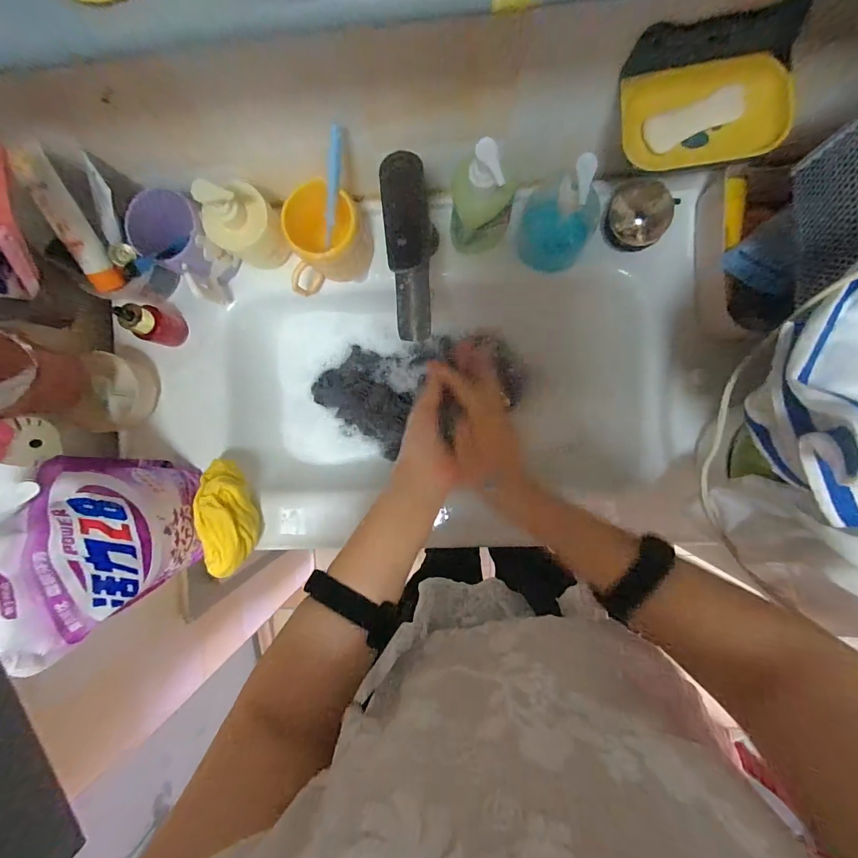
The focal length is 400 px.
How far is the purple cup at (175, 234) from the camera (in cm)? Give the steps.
Edges: (127, 207), (239, 263)
True span ≈ 15.9 cm
Span in the image = √((239 - 127)² + (263 - 207)²) = 125 px
Depth = focal length · true span / span in the image = 400 · 15.9 / 125 = 50.9 cm
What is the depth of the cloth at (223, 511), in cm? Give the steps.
Edges: (212, 461), (240, 567)
True span ≈ 14.6 cm
Span in the image = √((240 - 212)² + (567 - 461)²) = 110 px
Depth = focal length · true span / span in the image = 400 · 14.6 / 110 = 53.1 cm
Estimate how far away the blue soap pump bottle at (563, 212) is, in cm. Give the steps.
Edges: (595, 155), (530, 268)
True span ≈ 14.8 cm
Span in the image = √((595 - 530)² + (268 - 155)²) = 130 px
Depth = focal length · true span / span in the image = 400 · 14.8 / 130 = 45.5 cm
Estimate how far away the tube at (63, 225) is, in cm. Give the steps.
Edges: (15, 146), (112, 297)
True span ≈ 21.0 cm
Span in the image = √((112 - 15)² + (297 - 146)²) = 179 px
Depth = focal length · true span / span in the image = 400 · 21.0 / 179 = 46.9 cm
